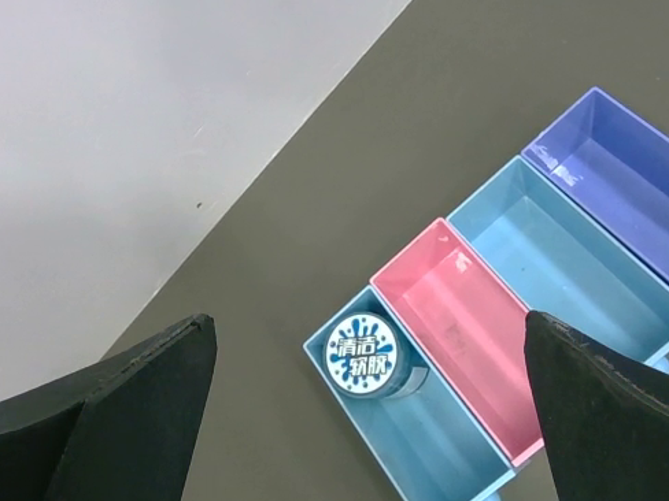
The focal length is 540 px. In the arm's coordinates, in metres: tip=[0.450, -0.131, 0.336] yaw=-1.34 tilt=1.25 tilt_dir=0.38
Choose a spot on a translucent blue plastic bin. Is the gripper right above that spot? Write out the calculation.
Translucent blue plastic bin: at (443, 463)
Where the gripper would land: (527, 407)
Error right in the image ~ -0.069 m
Error up in the image ~ -0.041 m
Image right, in the arm's axes = (cos(yaw), sin(yaw)) = (cos(-1.34), sin(-1.34)) = (0.229, -0.973)
Image up, in the arm's axes = (-sin(yaw), cos(yaw)) = (0.973, 0.229)
Move = error right * image right + error up * image up = -0.069 * (0.229, -0.973) + (-0.041) * (0.973, 0.229) = (-0.056, 0.058) m
Goal = tip + move = (0.450, -0.131) + (-0.056, 0.058) = (0.394, -0.073) m
Distance to move = sqrt((-0.056)**2 + 0.058**2) = 0.081 m
Lined up (within 0.02 m)? 0.081 >= 0.02, so no
